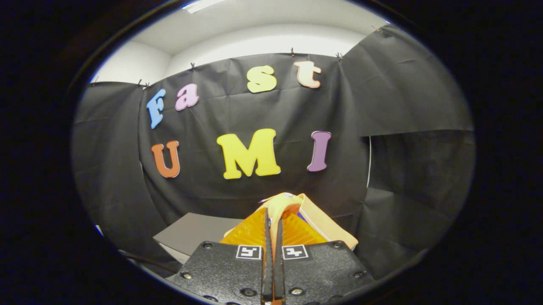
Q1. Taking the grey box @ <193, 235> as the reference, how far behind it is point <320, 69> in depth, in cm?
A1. 28.6 cm

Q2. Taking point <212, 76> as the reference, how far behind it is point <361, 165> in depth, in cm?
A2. 15.2 cm

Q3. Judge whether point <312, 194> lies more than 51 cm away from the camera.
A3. Yep

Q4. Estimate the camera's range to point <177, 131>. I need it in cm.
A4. 65.6 cm

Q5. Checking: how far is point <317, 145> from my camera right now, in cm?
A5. 72.2 cm

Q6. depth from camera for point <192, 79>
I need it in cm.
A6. 60.3 cm

